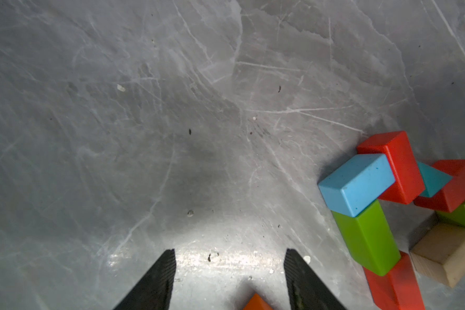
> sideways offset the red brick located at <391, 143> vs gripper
My estimate is 14.2 cm right.
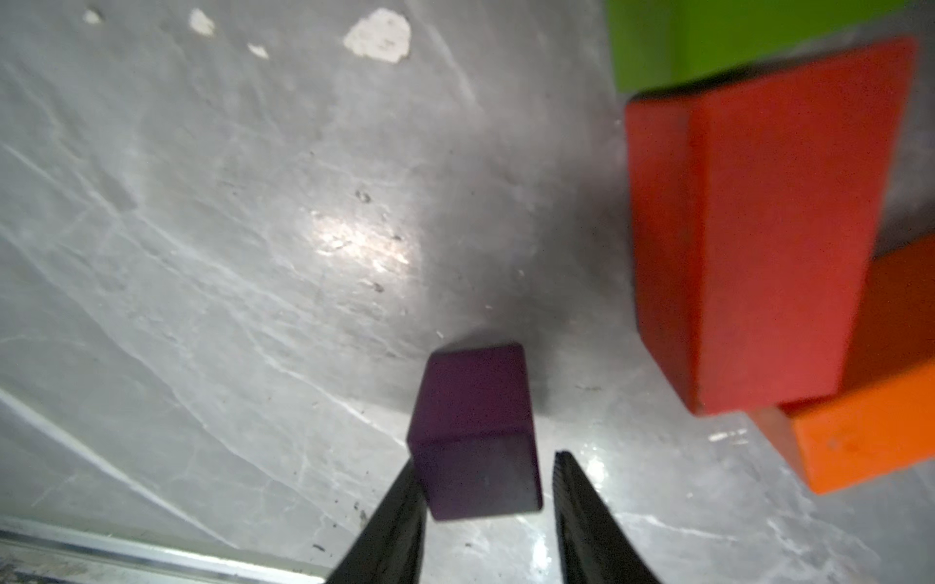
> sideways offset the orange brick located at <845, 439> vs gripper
My estimate is 8.2 cm right.
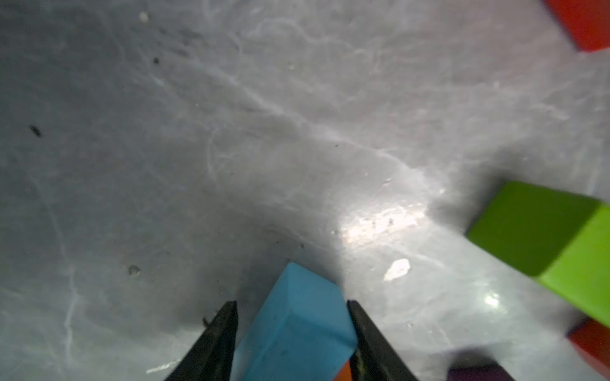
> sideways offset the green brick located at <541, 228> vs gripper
My estimate is 8.3 cm right.
